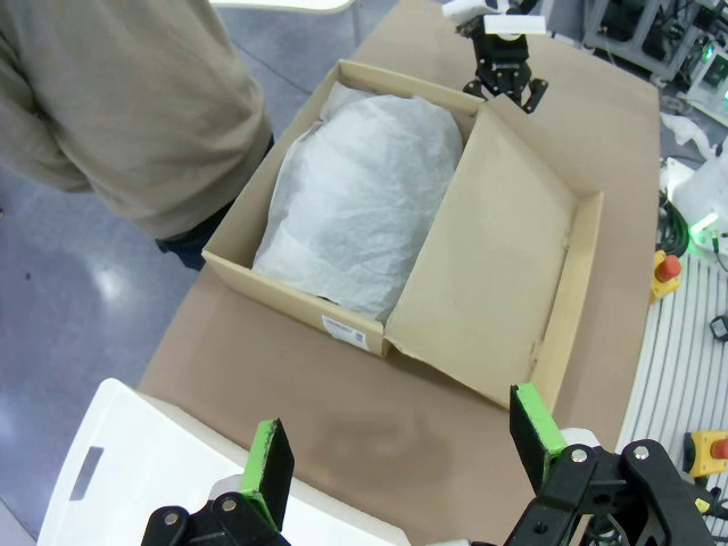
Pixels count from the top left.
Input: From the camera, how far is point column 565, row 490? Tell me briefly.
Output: Measured from the camera, point column 565, row 490 is 7.5 cm away.
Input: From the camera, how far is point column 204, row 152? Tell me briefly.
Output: Measured from the camera, point column 204, row 152 is 59.8 cm away.
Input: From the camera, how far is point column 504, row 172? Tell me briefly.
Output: Measured from the camera, point column 504, row 172 is 47.6 cm away.
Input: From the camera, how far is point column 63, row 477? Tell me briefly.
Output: Measured from the camera, point column 63, row 477 is 31.8 cm away.
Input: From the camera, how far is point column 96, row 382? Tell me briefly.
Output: Measured from the camera, point column 96, row 382 is 143.2 cm away.
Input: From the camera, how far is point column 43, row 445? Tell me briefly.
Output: Measured from the camera, point column 43, row 445 is 133.6 cm away.
